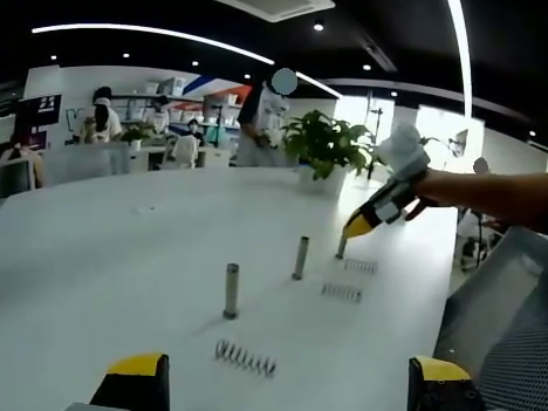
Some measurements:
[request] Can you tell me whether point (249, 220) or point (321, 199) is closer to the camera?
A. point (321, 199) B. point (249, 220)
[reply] B. point (249, 220)
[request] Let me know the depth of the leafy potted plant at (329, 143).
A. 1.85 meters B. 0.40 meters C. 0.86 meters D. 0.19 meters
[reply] C. 0.86 meters
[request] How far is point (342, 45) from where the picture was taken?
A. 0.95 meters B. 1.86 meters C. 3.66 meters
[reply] C. 3.66 meters
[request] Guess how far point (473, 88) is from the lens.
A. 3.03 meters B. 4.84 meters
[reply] A. 3.03 meters
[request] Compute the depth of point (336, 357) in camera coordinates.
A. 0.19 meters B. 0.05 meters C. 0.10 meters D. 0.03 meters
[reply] A. 0.19 meters
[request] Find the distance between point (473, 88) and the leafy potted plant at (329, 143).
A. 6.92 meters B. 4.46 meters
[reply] B. 4.46 meters
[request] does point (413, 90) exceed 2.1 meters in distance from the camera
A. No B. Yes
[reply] B. Yes
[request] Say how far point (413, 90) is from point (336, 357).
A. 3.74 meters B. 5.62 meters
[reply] B. 5.62 meters
